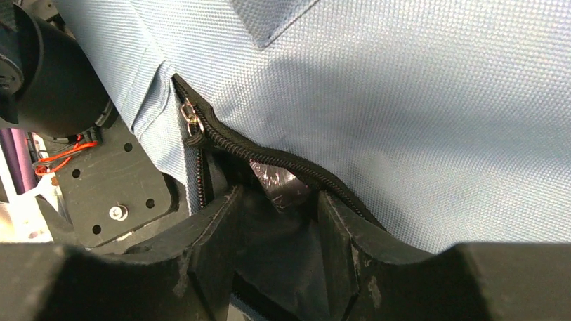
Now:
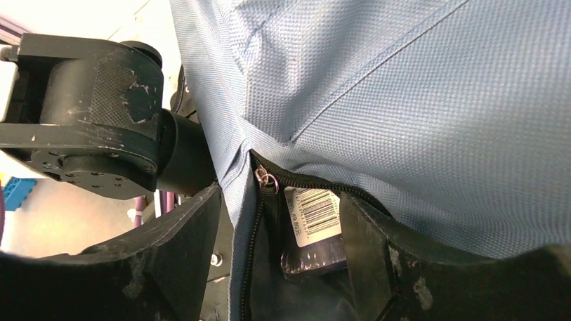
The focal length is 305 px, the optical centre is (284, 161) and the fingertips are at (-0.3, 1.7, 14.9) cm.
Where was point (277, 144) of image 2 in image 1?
[251, 47]
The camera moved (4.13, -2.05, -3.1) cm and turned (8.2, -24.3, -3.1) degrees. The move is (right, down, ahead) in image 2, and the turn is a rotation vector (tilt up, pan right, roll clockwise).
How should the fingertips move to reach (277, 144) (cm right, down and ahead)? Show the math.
In image 1: (251, 47)
Lens distortion: small
Without the rotation = (251, 47) rotated by (-8.2, 24.3, 3.1) degrees = (388, 93)
Shift in x = 388 - 277 = 111 px
Pixels from centre = 388 - 284 = 104 px
Depth = (focal length × move right - pixels from centre × move ahead) / shift = (305 × 4.13 - 104 × (-3.1)) / 111 = (1259.65 - (-322.4)) / 111 = 1582.05 / 111 = 14.3 cm
Right of the camera = (x - centre x) × depth / focal length = (277 - 284) × 14.3 / 305 = -0.3 cm
Down from the camera = (y - centre y) × depth / focal length = (144 - 161) × 14.3 / 305 = -0.8 cm
From the fingertips = (right, down, depth) - fingertips = (-0.3, -0.8, 14.3) - (-0.3, 1.7, 14.9) = (0.0, -2.5, -0.6) cm
If I closed now, would that point be between the fingertips? no
